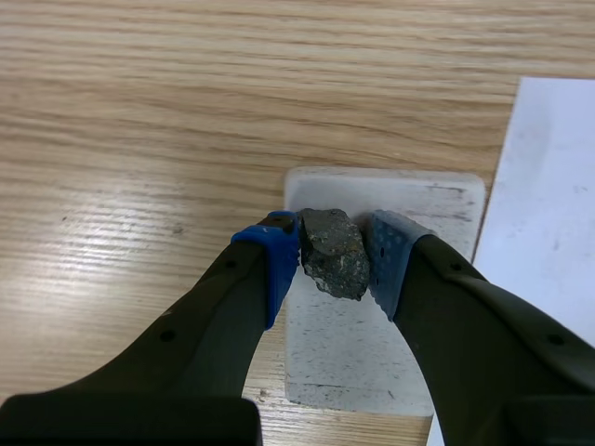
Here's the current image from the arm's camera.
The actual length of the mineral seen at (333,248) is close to 3.1 cm.
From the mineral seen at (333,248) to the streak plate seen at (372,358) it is 4.8 cm.
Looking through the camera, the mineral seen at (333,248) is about 12.0 cm away.
